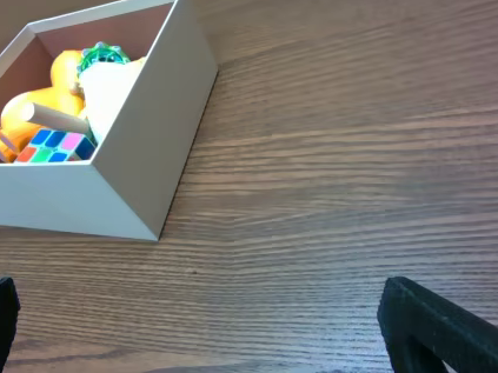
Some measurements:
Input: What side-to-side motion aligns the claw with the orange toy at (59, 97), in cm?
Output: That's 12.2 cm left.
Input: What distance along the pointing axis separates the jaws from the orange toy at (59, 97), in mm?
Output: About 262 mm, forward only.
